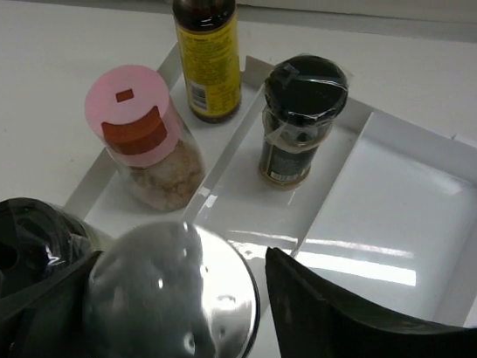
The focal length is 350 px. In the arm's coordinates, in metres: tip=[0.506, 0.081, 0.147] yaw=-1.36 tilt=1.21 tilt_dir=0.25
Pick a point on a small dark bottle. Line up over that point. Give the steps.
Small dark bottle: pixel (206, 22)
Where the gripper would land: (187, 256)
Error right in the picture ≈ 0.011 m
Error up in the picture ≈ 0.132 m
Picture right, in the arm's axes = (cos(yaw), sin(yaw)) = (cos(-1.36), sin(-1.36)) = (0.209, -0.978)
Picture up, in the arm's axes = (-sin(yaw), cos(yaw)) = (0.978, 0.209)
Move = error right * picture right + error up * picture up = 0.011 * (0.209, -0.978) + 0.132 * (0.978, 0.209) = (0.131, 0.017) m
Goal = tip + move = (0.506, 0.081) + (0.131, 0.017) = (0.637, 0.098) m
Length of the move = sqrt(0.131^2 + 0.017^2) = 0.132 m
Already lined up (within 0.02 m)? 0.132 >= 0.02, so no
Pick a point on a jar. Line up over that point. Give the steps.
Jar: pixel (130, 111)
Where the gripper would land: (187, 256)
Error right in the picture ≈ -0.029 m
Error up in the picture ≈ 0.078 m
Picture right, in the arm's axes = (cos(yaw), sin(yaw)) = (cos(-1.36), sin(-1.36)) = (0.209, -0.978)
Picture up, in the arm's axes = (-sin(yaw), cos(yaw)) = (0.978, 0.209)
Move = error right * picture right + error up * picture up = -0.029 * (0.209, -0.978) + 0.078 * (0.978, 0.209) = (0.070, 0.045) m
Goal = tip + move = (0.506, 0.081) + (0.070, 0.045) = (0.576, 0.126) m
Length of the move = sqrt(0.070^2 + 0.045^2) = 0.083 m
Already lined up (within 0.02 m)? 0.083 >= 0.02, so no
